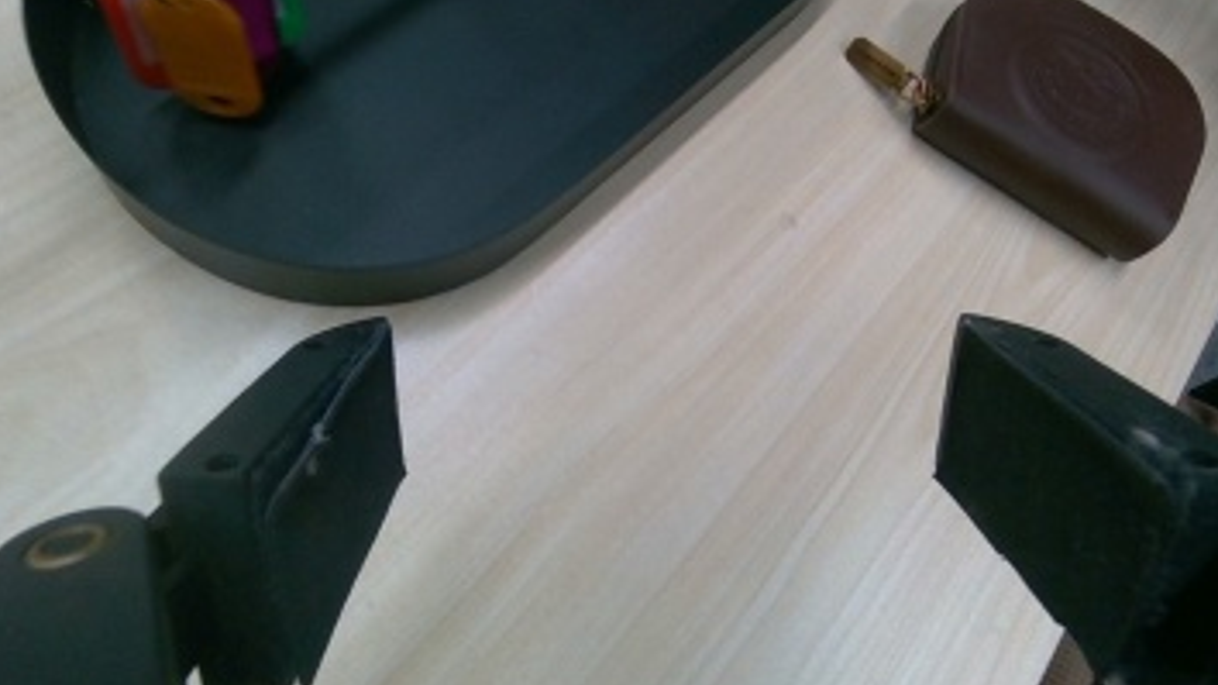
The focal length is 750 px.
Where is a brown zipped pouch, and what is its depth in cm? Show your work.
Pixel: (1075, 104)
Opposite edges: (942, 30), (1188, 189)
Apparent size = sqrt((1188 - 942)^2 + (189 - 30)^2) = 293 px
Physical size: about 10.6 cm
Distance from the camera = focal length * physical size / apparent size = 750 * 10.6 / 293 = 27.1 cm
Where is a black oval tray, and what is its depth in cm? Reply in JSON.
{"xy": [438, 225], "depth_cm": 22.0}
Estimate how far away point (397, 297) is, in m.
0.203
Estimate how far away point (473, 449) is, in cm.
20.2
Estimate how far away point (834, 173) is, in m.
0.265
